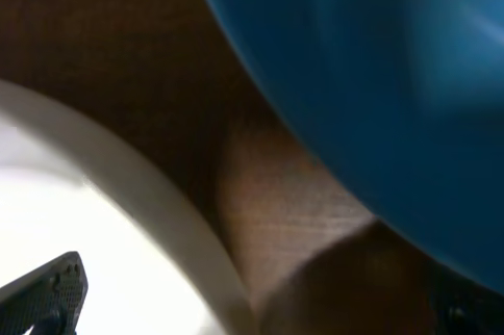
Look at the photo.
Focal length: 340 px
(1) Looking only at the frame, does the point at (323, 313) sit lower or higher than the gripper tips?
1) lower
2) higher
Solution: 1
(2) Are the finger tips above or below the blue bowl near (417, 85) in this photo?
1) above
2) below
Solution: 2
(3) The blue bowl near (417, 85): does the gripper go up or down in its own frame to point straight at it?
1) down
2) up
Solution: 2
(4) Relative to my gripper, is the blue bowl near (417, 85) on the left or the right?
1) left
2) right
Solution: 2
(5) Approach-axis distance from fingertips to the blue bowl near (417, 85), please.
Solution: 0.020 m
